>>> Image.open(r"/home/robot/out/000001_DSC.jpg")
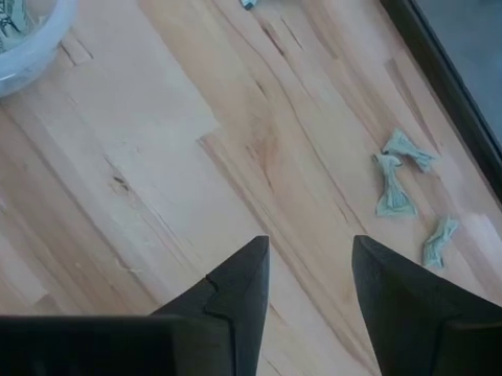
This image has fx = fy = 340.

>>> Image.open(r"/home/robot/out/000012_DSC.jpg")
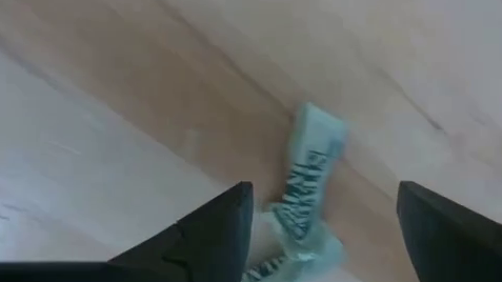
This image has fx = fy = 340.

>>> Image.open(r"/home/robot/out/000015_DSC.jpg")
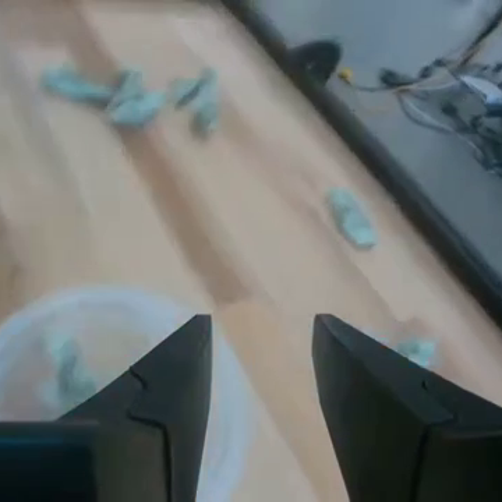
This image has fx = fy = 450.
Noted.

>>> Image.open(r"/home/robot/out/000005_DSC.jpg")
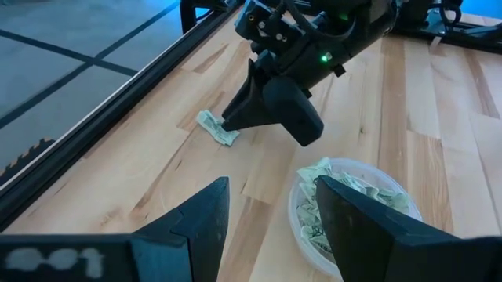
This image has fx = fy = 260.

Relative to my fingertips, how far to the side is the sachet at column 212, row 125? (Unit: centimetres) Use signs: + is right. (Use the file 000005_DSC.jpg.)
-6.2

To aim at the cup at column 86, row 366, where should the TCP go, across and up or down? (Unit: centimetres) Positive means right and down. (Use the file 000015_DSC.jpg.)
-7.8, 7.6

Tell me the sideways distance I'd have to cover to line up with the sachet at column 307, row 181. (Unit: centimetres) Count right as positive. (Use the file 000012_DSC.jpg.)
-0.6

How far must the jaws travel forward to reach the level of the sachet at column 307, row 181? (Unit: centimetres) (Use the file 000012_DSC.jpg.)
0.9

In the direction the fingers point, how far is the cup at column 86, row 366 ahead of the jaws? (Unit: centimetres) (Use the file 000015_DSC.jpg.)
9.5

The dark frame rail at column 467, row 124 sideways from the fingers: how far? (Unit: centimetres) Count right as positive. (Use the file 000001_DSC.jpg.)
18.2

